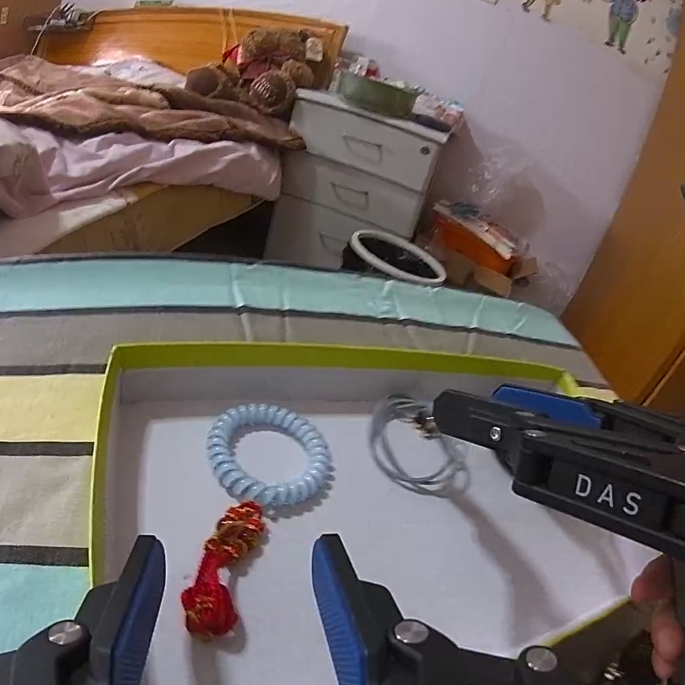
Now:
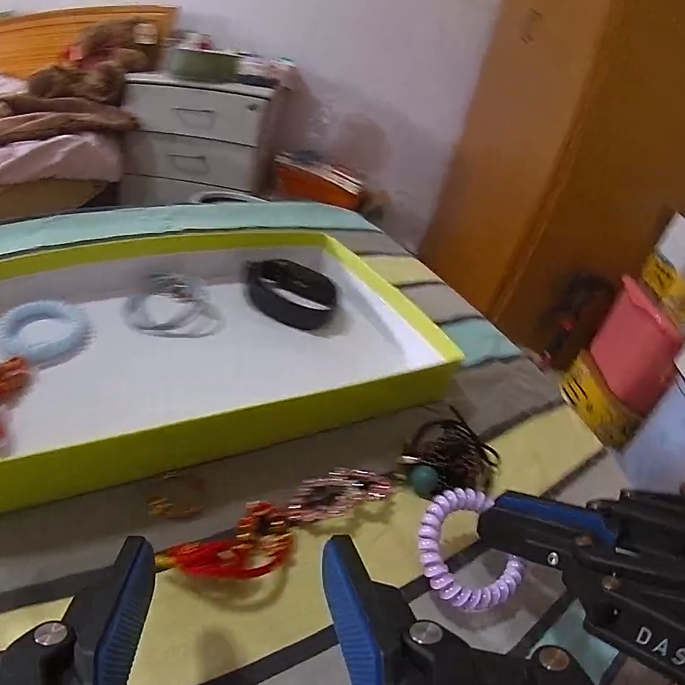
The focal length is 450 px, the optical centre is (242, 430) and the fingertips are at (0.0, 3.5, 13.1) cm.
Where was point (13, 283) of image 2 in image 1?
[230, 371]
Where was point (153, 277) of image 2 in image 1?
[394, 397]
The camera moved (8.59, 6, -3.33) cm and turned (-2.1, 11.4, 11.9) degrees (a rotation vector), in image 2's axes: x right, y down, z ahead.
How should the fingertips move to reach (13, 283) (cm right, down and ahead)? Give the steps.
Same point in image 1: (230, 371)
Lens distortion: too large to triangulate
Depth ≈ 23.4 cm
Right of the camera ≈ -13.7 cm
Down from the camera ≈ -8.8 cm
Offset = (right, down, depth) - fingertips = (-13.7, -8.8, 23.4) - (0.0, 3.5, 13.1) = (-13.7, -12.3, 10.3) cm
Between the fingers? no
